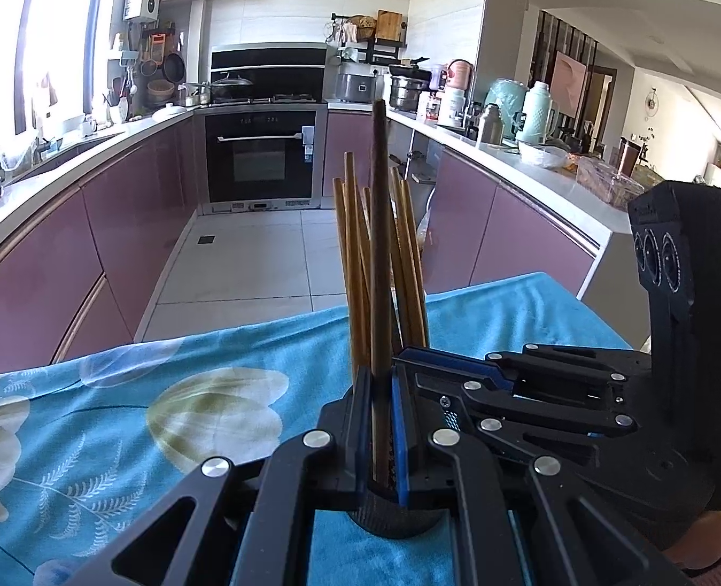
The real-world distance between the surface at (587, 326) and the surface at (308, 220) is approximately 2.064 meters.
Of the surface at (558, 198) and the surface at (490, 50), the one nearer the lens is the surface at (558, 198).
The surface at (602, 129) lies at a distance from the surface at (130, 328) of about 5.030 meters.
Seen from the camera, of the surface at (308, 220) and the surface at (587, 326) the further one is the surface at (308, 220).
